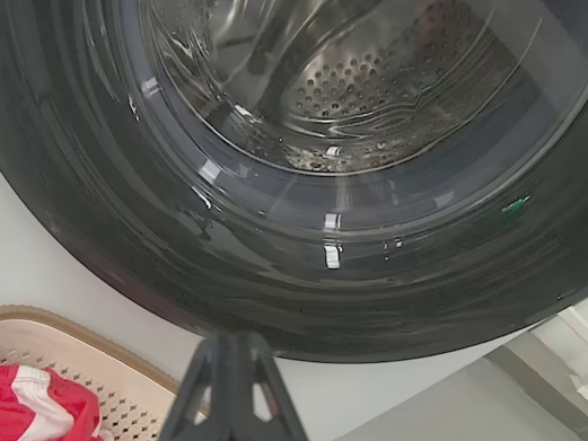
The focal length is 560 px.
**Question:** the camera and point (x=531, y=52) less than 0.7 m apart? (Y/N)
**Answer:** Y

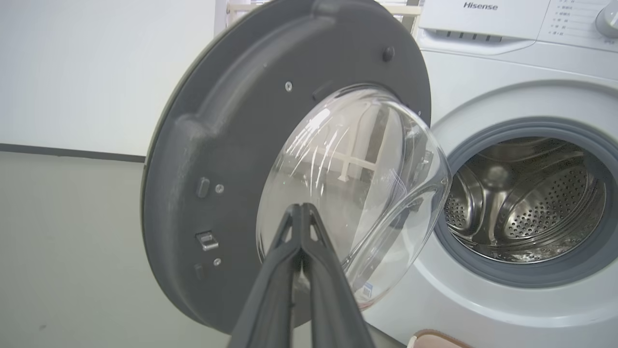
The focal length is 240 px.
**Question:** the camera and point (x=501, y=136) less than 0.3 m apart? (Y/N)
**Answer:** N

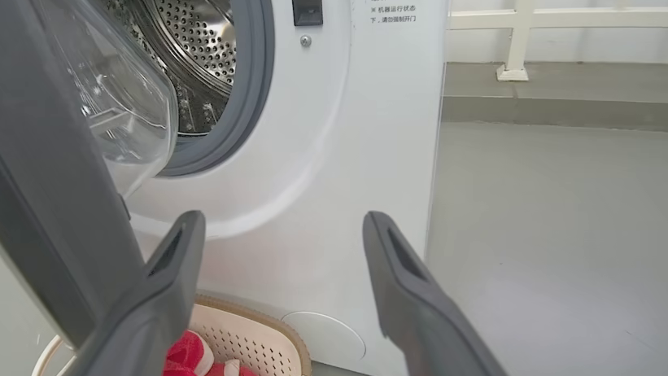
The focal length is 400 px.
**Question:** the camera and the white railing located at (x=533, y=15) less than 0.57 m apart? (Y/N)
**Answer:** N

